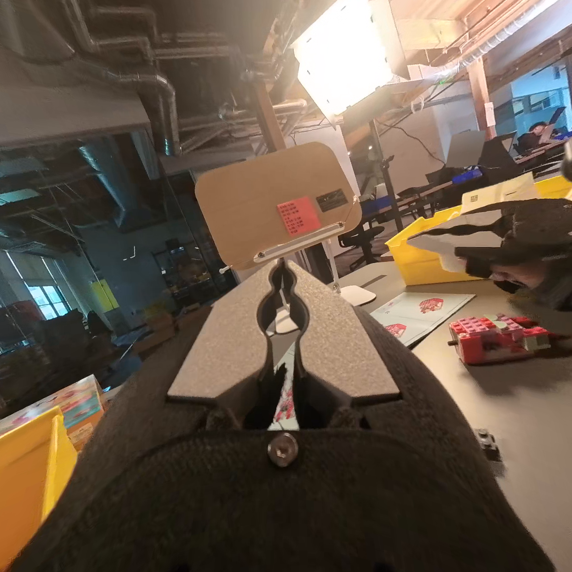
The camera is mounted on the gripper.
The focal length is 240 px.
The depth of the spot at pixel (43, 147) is 2.6 metres.
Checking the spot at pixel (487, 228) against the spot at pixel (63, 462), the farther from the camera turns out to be the spot at pixel (487, 228).
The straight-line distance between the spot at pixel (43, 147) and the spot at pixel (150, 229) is 2.4 metres.
